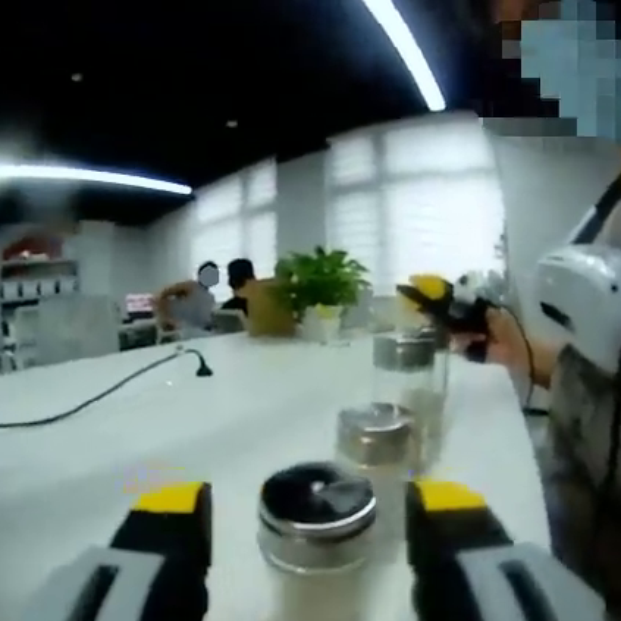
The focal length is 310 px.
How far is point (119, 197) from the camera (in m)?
3.835
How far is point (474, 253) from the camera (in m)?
2.225
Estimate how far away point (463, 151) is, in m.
2.054
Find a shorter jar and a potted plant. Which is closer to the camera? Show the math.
Shorter jar: pixel (317, 507), depth ≈ 9.2 cm
Potted plant: pixel (320, 282), depth ≈ 114.0 cm
Compare the depths: 9.2 < 114.0
Answer: shorter jar
